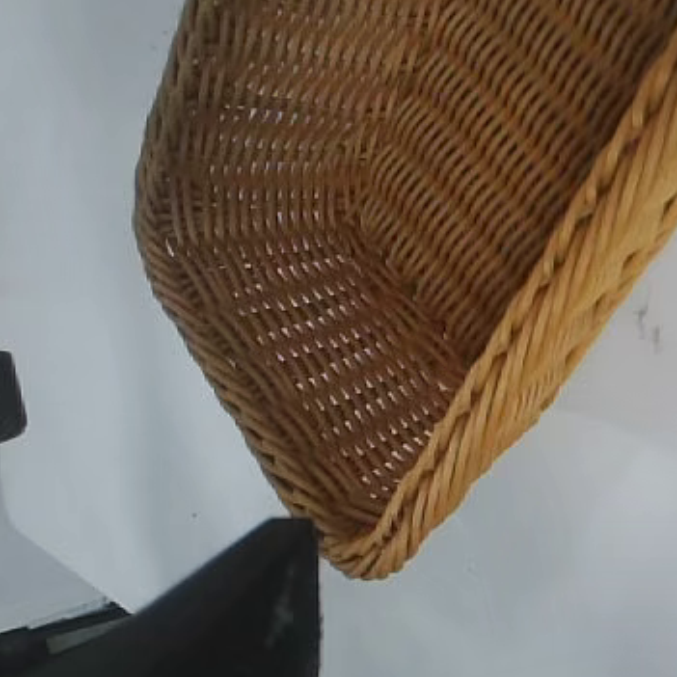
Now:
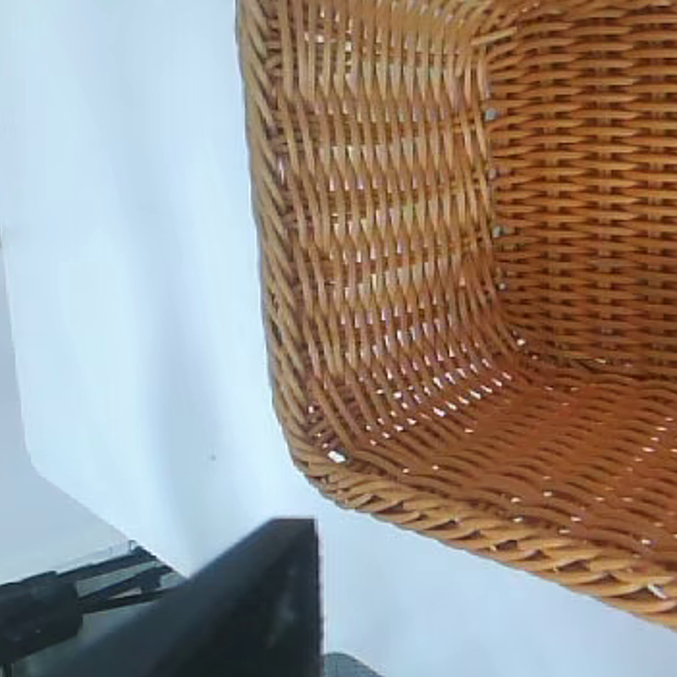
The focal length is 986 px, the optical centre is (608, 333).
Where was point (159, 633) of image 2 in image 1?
on the gripper
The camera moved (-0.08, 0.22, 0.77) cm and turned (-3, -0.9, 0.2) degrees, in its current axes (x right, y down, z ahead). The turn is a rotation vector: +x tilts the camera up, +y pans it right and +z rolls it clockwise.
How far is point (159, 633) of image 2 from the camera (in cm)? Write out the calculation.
In image 1: it moves with the camera, so can't triangulate
Depth ≈ 8.9 cm
